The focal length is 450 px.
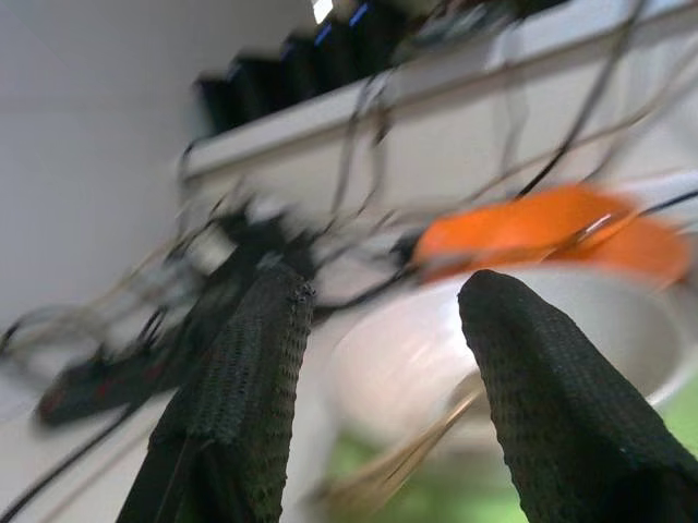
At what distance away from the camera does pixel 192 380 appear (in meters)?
0.066

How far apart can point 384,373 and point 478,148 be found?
1.275ft

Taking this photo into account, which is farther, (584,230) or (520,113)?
(520,113)

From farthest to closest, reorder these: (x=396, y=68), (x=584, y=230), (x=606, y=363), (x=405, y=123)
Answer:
(x=405, y=123)
(x=396, y=68)
(x=584, y=230)
(x=606, y=363)

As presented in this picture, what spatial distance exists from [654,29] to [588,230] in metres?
0.278

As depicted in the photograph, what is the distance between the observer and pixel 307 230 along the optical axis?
26.87 inches

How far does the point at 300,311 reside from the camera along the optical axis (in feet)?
0.295

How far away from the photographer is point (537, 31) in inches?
18.12

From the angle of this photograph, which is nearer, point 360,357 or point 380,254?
point 360,357

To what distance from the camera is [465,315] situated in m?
0.103

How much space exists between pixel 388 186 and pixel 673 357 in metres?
0.495

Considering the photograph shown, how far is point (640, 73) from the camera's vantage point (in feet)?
1.490

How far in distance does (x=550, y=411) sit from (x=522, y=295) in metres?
0.024

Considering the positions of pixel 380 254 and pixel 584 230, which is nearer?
pixel 584 230

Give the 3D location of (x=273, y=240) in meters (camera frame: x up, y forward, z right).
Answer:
(0.029, 0.603, -0.108)

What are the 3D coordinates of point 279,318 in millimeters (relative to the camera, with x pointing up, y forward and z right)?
(-10, 78, -13)

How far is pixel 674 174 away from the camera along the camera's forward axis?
0.475 m

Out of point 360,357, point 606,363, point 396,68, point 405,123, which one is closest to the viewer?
point 606,363

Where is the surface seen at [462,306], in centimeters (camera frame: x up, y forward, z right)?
(-1.1, 10.5, 2.7)

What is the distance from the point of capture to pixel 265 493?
6.5cm

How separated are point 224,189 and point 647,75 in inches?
24.52

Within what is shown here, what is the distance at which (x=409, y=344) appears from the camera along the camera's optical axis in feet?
0.886

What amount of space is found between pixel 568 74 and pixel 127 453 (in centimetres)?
56.5
